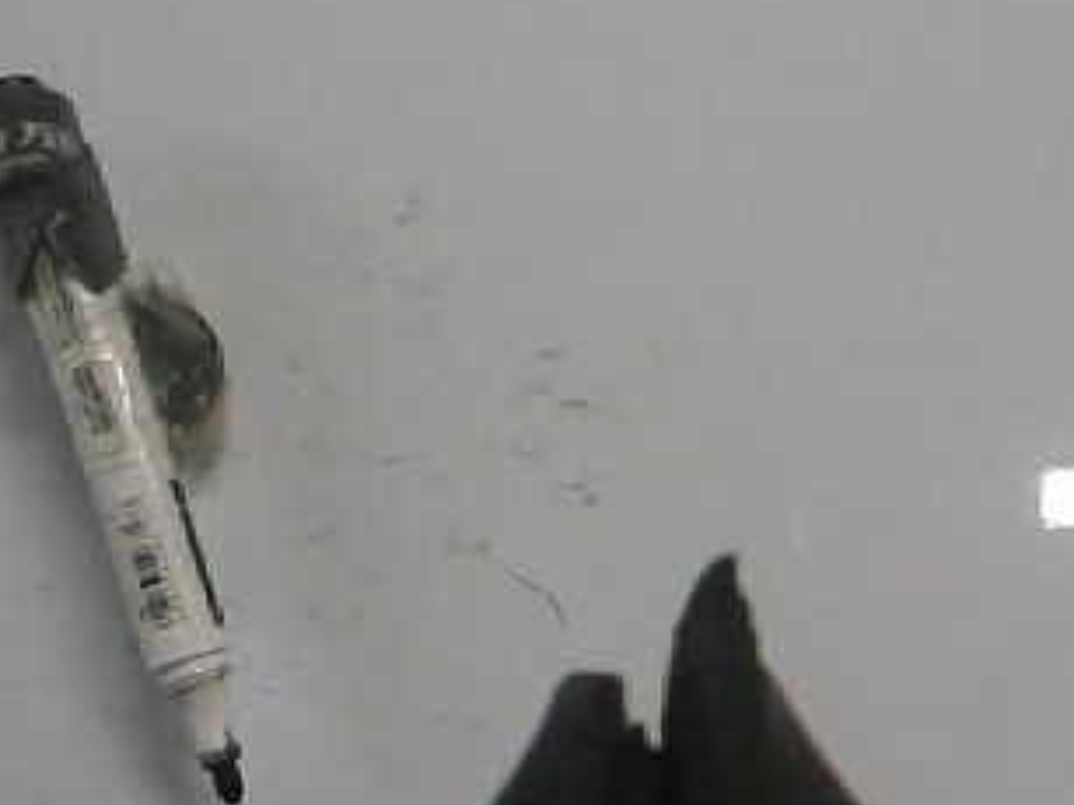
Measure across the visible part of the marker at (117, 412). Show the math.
Actual size ≈ 13.1 cm
Edge pixels: (0, 77), (237, 755)
Size in the image = √((237 − 0)² + (755 − 77)²) = 718 px
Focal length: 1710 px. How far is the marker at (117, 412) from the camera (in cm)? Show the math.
Depth = focal length × actual size ÷ size in the image = 1710 × 13.1 ÷ 718 = 31.2 cm
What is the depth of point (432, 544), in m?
0.331
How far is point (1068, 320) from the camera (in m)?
0.335
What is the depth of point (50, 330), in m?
0.313
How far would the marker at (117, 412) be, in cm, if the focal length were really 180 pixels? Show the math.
Depth = focal length × actual size ÷ size in the image = 180 × 13.1 ÷ 718 = 3.3 cm
